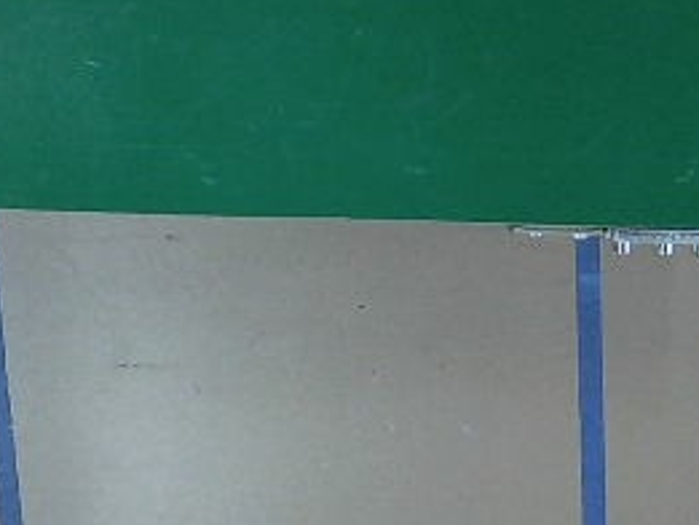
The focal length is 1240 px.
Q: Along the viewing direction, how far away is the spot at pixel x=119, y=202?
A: 0.436 m
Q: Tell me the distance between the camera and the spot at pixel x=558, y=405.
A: 0.511 m
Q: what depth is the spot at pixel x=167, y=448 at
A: 0.521 m
